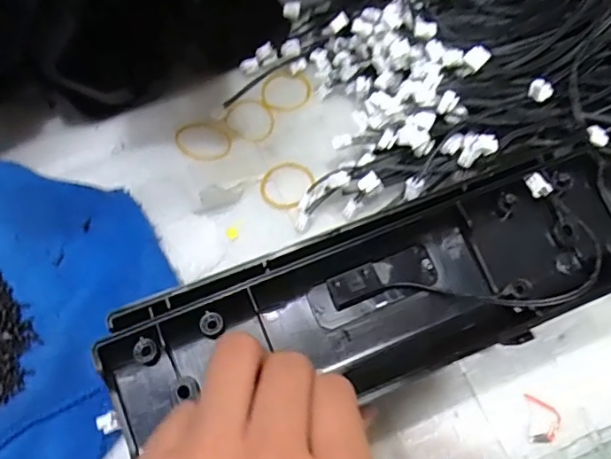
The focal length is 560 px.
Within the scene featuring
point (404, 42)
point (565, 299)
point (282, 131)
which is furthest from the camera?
point (282, 131)

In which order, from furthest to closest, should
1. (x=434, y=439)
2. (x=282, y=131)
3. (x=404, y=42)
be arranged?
(x=282, y=131) > (x=404, y=42) > (x=434, y=439)

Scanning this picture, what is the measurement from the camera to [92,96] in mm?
319

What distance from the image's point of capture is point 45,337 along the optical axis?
0.936 feet

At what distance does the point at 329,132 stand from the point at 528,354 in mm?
164

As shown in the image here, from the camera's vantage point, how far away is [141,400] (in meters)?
0.241

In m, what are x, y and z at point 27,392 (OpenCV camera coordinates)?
(-0.135, 0.080, 0.275)

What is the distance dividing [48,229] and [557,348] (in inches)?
10.72

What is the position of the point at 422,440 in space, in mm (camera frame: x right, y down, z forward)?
(55, 99, 264)

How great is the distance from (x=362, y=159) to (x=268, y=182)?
0.180 ft

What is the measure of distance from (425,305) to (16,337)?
7.98 inches

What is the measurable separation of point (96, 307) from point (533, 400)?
8.75 inches

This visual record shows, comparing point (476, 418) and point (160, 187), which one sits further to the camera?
point (160, 187)

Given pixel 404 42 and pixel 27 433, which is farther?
pixel 404 42

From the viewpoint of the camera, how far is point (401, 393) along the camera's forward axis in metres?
0.274

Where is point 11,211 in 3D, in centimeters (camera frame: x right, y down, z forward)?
(-15.9, -1.0, 30.6)

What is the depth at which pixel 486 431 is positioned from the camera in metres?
0.266

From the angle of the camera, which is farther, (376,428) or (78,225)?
(78,225)

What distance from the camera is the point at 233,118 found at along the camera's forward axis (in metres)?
0.340

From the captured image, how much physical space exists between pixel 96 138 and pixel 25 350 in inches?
5.10

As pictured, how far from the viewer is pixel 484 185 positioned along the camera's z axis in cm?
27.5

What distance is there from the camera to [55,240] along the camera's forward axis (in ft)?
1.001

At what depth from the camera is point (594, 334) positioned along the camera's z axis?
0.283 meters
